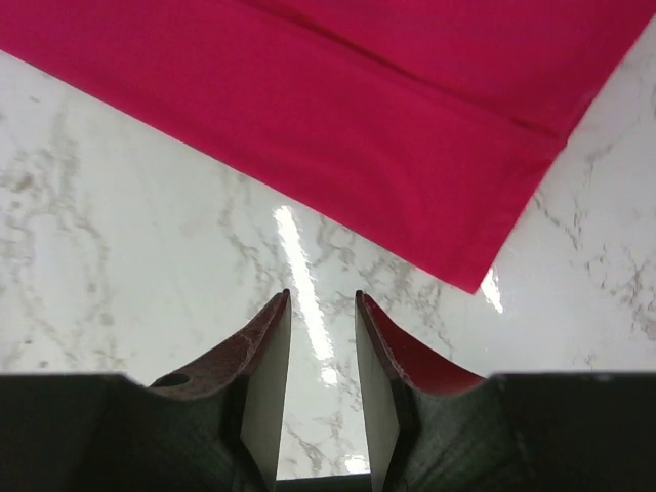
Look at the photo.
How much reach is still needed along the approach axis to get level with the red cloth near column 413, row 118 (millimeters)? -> approximately 145 mm
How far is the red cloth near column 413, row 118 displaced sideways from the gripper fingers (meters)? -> 0.058 m right
